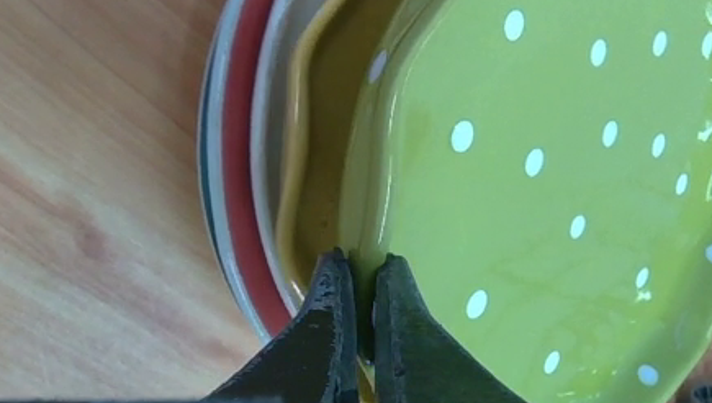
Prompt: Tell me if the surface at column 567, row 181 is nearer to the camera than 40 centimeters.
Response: Yes

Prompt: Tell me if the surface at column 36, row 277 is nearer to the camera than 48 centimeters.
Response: Yes

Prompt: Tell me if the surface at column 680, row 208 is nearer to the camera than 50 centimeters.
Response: Yes

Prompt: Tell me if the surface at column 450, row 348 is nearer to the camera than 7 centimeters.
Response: No

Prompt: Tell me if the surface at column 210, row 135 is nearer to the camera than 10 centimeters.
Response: No

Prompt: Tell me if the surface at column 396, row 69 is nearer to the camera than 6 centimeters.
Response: No

